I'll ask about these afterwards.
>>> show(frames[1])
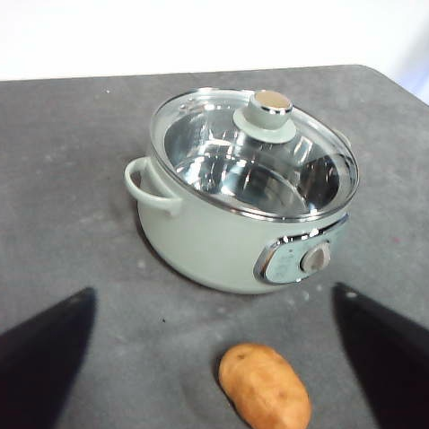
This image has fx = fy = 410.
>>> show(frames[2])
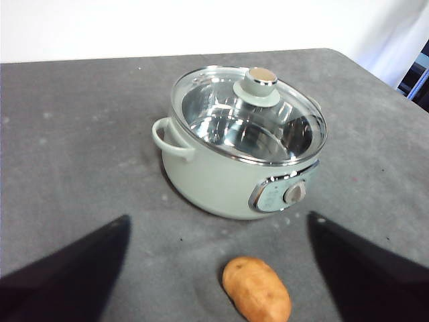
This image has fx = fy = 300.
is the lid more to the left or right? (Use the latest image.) right
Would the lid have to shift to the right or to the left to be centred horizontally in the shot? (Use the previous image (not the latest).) left
